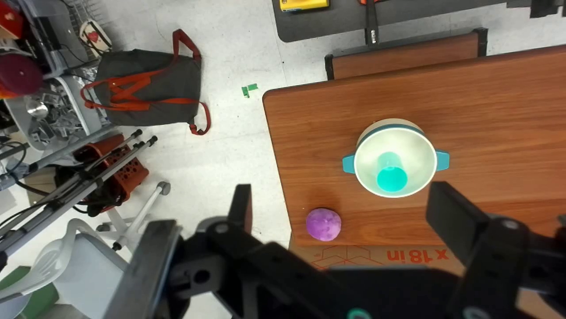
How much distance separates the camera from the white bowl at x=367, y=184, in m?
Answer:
0.551 m
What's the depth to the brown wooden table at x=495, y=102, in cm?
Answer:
50.2 cm
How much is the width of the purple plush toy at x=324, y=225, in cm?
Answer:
6.8 cm
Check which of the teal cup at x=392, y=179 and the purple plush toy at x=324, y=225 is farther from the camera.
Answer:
the purple plush toy
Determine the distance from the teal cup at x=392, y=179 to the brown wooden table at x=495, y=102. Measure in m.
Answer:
0.195 m
